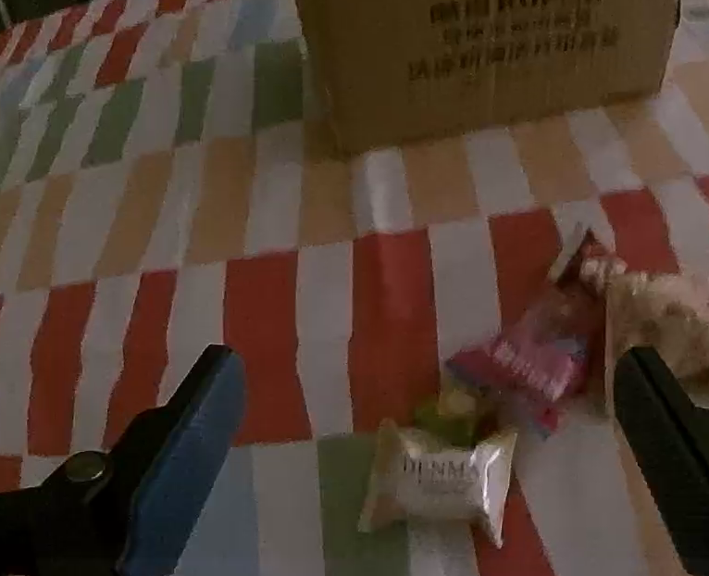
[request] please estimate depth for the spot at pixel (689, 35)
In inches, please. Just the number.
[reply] 14.6
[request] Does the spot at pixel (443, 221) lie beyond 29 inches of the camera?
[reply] Nope.
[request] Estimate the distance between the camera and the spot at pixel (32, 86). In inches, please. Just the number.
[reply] 19.9
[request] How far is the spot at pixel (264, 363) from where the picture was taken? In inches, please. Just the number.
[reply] 11.4
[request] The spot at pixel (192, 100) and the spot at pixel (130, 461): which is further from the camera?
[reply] spot at pixel (192, 100)
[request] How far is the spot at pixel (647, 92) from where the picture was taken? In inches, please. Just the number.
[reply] 13.3
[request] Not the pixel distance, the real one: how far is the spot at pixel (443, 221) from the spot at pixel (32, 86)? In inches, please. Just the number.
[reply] 18.4
